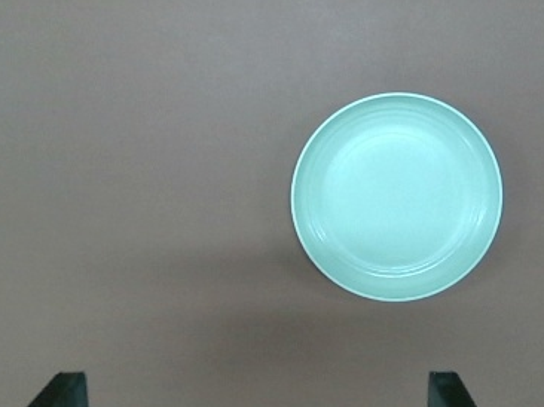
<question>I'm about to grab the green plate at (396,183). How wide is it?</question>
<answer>The real-world width of the green plate at (396,183) is close to 19.6 centimeters.</answer>
